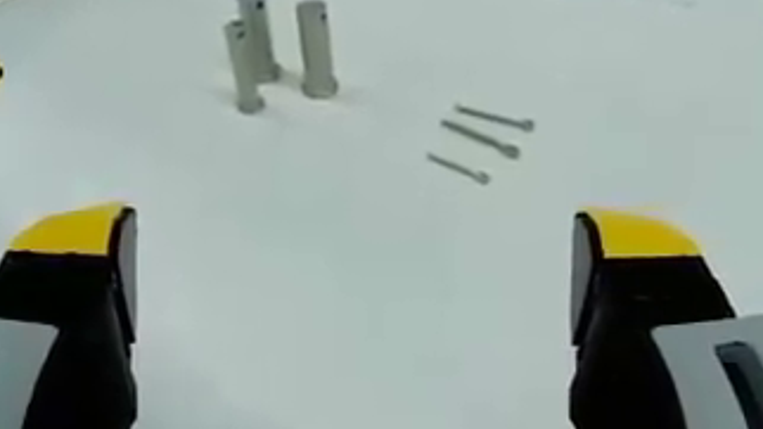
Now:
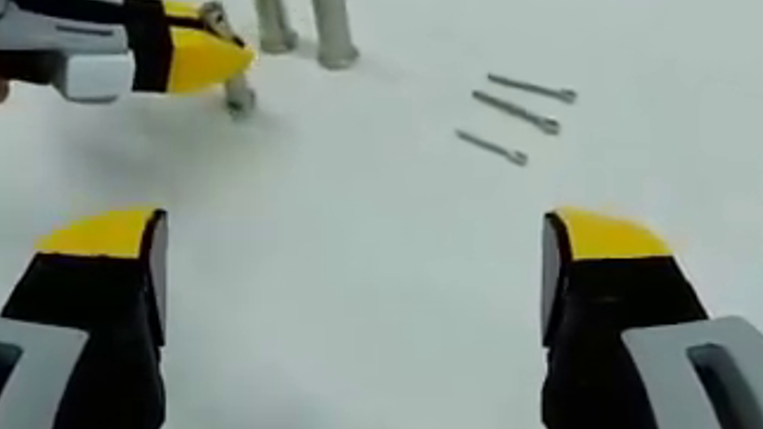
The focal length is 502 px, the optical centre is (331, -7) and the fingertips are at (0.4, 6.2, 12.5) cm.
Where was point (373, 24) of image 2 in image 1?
[353, 57]
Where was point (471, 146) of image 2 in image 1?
[441, 168]
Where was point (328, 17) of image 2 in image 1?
[312, 51]
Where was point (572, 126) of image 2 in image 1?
[530, 151]
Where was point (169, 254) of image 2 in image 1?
[139, 253]
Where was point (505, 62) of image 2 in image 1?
[472, 94]
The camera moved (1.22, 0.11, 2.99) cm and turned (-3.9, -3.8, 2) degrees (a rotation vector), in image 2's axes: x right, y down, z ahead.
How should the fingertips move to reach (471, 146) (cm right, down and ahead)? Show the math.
Match in image 1: (441, 168)
Lens distortion: too large to triangulate
Depth ≈ 23.3 cm
Right of the camera ≈ 6.9 cm
Down from the camera ≈ 7.6 cm
Offset = (right, down, depth) - fingertips = (6.9, 7.6, 23.3) - (0.4, 6.2, 12.5) = (6.5, 1.4, 10.8) cm
Would closing now pinch that exact spot? no
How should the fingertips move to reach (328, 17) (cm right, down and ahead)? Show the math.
Match in image 1: (312, 51)
Lens distortion: small
Corrected for the turn = (312, 51) rotated by (3.9, 3.8, -2) degrees = (347, 17)
Shift in x = 347 - 328 = 19 px
Pixels from centre = 347 - 331 = 16 px
Depth = (focal length · move right - pixels from centre · move ahead) / shift = (502 · 1.22 - 16 · 2.99) / 19 = (612.44 - 47.84) / 19 = 564.6 / 19 = 29.7 cm
Right of the camera = (x - centre x) · depth / focal length = (328 - 331) · 29.7 / 502 = -0.2 cm
Down from the camera = (y - centre y) · depth / focal length = (17 - (-7)) · 29.7 / 502 = 1.4 cm
Offset = (right, down, depth) - fingertips = (-0.2, 1.4, 29.7) - (0.4, 6.2, 12.5) = (-0.6, -4.8, 17.2) cm
Would closing now pinch that exact spot? no
